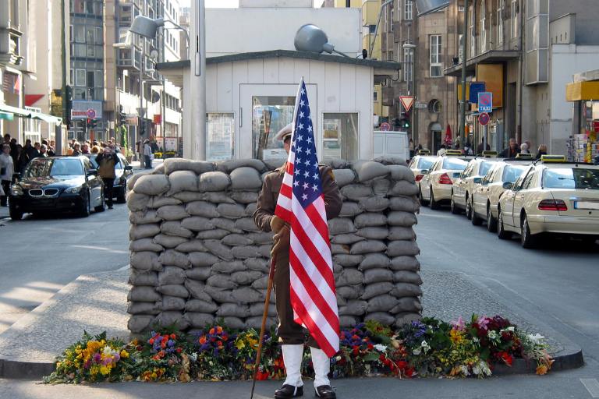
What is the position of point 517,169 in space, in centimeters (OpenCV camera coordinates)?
(482, -66, 2266)

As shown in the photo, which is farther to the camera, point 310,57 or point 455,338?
point 310,57

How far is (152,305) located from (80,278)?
4.67 metres

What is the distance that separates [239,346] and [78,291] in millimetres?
4346

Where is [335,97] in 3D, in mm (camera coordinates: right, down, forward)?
(498, -1408, 14062)

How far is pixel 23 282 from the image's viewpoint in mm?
13477

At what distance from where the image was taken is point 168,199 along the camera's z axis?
8438 mm

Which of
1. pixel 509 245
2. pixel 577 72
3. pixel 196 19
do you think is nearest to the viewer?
pixel 196 19

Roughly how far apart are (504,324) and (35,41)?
43028 mm

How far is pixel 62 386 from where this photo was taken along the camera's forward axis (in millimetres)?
7547

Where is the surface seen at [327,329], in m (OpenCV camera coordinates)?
(0.18, 0.87, 6.82)

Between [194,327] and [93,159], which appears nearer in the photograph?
[194,327]

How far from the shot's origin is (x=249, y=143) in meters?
14.0

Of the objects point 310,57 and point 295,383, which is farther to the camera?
point 310,57

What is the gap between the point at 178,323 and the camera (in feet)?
27.3

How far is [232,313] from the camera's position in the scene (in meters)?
8.37

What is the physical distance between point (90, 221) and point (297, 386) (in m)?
18.2

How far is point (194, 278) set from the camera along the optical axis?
8.41 meters

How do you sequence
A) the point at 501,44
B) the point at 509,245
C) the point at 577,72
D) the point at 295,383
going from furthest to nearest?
1. the point at 501,44
2. the point at 577,72
3. the point at 509,245
4. the point at 295,383

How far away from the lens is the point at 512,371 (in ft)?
26.1

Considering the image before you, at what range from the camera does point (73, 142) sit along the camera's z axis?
37.6 meters

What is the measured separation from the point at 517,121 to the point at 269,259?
38095 mm

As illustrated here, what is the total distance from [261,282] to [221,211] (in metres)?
0.67
